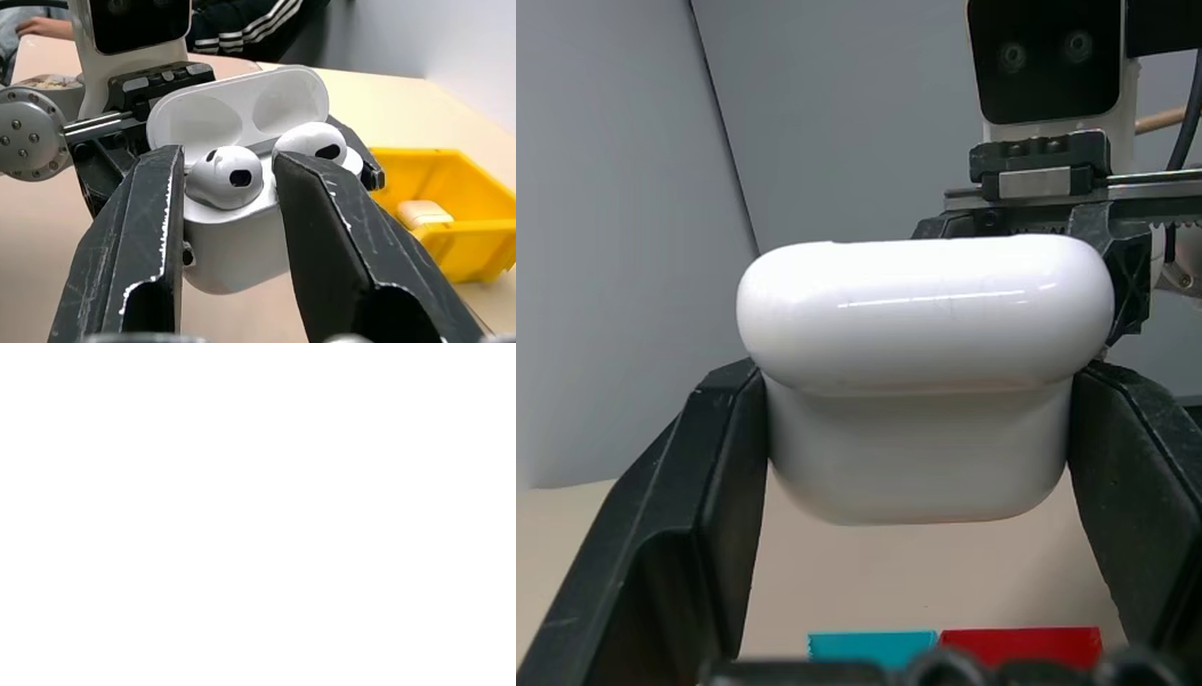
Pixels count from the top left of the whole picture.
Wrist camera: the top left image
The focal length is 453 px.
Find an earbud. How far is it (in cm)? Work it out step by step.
Pixel: (225, 173)
Endpoints: (224, 146), (224, 210)
Apparent size = 210 − 146 = 64 px
Real size ≈ 1.5 cm
Distance = focal length × real size ÷ apparent size = 453 × 1.5 ÷ 64 = 10.6 cm
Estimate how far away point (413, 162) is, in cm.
43.4
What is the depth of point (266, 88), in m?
0.13
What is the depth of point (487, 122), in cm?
75.5
